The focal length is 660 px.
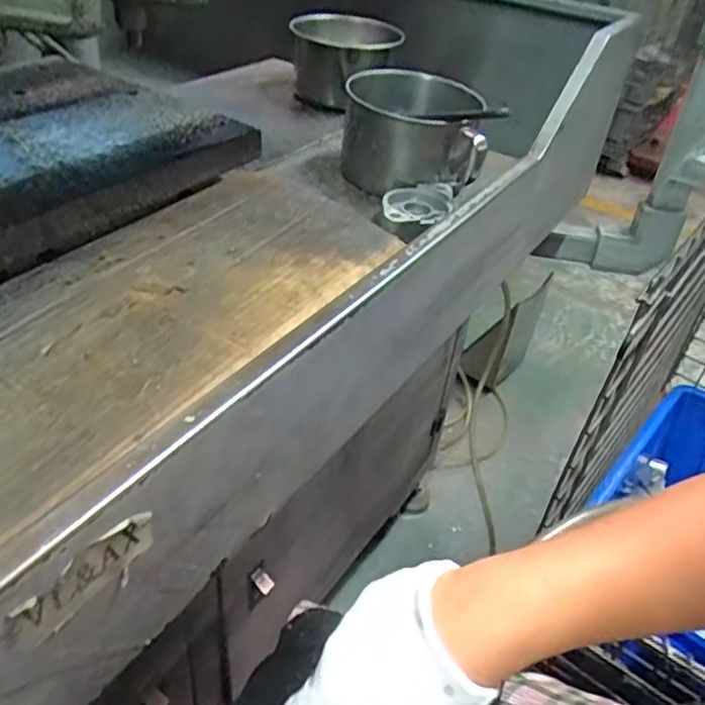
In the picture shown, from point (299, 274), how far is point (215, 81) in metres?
0.569

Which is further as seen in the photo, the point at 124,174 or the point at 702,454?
the point at 702,454

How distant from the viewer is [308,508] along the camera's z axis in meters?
0.831

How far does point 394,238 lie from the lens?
55.2cm

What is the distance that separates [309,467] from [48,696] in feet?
0.743

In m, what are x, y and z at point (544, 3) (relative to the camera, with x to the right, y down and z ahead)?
(0.255, -0.463, 0.871)

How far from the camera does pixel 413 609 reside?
0.328 meters

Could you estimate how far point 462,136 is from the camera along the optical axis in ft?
1.957

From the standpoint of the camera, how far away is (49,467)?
13.42 inches

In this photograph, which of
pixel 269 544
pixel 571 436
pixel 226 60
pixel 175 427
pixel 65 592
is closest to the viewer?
pixel 65 592

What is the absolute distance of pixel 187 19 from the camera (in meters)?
1.129

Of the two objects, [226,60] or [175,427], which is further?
[226,60]

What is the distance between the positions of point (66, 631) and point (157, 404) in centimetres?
12.4

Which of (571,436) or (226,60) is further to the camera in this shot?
(571,436)

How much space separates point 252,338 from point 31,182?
0.221m

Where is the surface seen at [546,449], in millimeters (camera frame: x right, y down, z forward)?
(480, 241, 1622)

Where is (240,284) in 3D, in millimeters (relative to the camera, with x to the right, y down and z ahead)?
(-80, -49, 474)

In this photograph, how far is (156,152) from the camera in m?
0.562

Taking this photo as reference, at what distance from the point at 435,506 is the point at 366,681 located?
3.680 feet

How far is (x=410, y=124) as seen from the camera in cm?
59.0

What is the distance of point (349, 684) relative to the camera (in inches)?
12.72

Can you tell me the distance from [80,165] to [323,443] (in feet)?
0.970

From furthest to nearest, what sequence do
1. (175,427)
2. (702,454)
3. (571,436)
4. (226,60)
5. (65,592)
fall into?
(571,436) → (226,60) → (702,454) → (175,427) → (65,592)
